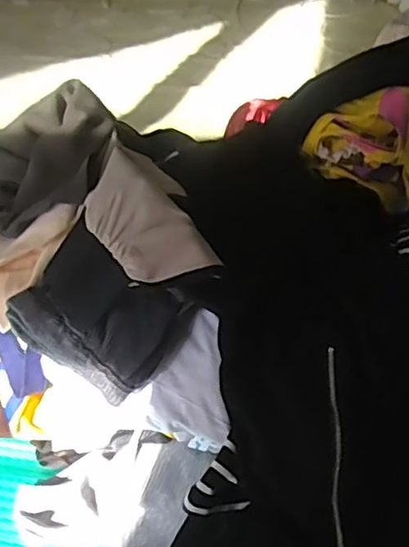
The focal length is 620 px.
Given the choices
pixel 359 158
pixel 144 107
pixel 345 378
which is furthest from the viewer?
pixel 144 107

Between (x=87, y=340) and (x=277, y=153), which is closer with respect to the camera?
(x=87, y=340)

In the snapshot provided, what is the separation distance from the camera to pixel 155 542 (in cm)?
54.9

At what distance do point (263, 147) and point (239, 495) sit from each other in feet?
1.096

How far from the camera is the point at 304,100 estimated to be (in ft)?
2.060

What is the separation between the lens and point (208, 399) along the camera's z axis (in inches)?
19.90

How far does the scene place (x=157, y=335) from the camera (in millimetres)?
503

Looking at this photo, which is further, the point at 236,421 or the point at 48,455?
the point at 48,455

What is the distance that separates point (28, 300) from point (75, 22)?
3.732ft

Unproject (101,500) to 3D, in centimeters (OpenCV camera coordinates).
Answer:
(-9.5, 20.8, 56.6)

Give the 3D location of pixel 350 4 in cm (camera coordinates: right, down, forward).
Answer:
(32.0, -58.7, 137.0)

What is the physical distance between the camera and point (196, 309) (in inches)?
21.28

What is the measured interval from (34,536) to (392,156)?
48.6 cm

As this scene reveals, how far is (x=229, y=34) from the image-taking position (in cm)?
137.1

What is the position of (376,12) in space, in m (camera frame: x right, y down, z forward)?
(0.371, -0.558, 1.338)

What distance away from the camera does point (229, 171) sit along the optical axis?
1.974 ft

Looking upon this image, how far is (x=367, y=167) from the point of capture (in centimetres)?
58.8

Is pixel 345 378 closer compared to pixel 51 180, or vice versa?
pixel 345 378

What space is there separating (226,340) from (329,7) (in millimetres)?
1102

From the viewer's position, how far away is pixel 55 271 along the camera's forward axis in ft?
1.743

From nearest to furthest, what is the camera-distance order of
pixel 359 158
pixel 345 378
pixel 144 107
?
pixel 345 378, pixel 359 158, pixel 144 107

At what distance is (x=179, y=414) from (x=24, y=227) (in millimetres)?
249

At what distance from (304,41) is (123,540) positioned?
1.070 meters
